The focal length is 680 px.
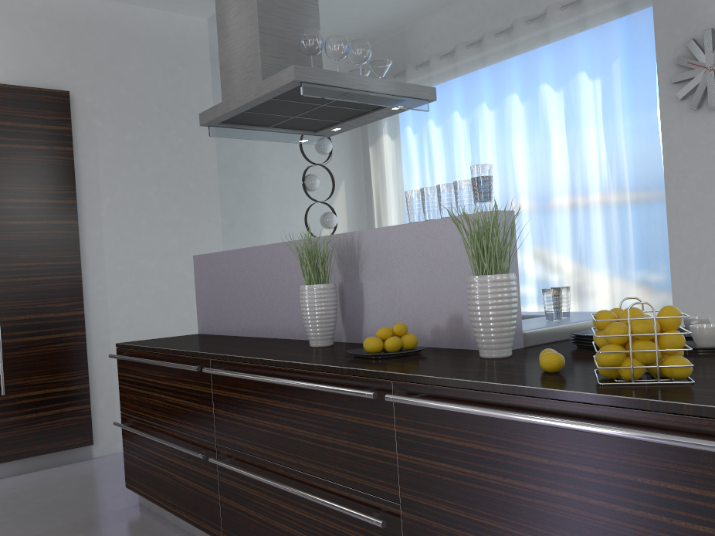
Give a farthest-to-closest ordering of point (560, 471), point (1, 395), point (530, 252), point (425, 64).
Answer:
point (425, 64) → point (530, 252) → point (1, 395) → point (560, 471)

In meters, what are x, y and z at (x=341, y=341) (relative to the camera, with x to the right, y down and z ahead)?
(-0.07, 0.30, 2.83)

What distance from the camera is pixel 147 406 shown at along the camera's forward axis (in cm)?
328

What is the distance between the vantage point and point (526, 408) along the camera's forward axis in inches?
59.9

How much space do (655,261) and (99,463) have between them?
4019 millimetres

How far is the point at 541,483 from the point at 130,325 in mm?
3914

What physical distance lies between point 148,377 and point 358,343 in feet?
3.78

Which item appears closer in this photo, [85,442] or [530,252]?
[85,442]

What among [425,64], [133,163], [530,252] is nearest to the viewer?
[133,163]

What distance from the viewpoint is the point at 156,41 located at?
509 cm

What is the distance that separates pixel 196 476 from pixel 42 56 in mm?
3192

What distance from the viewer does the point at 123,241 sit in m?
4.86

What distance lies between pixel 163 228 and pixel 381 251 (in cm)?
289

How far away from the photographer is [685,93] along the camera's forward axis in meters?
4.49

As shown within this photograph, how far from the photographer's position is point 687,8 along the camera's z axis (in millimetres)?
4513

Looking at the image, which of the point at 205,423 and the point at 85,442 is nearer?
the point at 205,423

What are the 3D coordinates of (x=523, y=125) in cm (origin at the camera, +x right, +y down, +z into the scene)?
(135, -116, 560)

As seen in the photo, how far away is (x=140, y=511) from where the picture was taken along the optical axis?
3453 mm

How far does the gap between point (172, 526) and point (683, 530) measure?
255 cm

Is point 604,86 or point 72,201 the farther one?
point 604,86

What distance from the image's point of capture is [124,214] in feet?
16.0

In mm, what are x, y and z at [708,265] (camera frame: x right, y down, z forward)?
(2276, -17, 4478)

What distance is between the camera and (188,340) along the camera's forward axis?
3461 millimetres
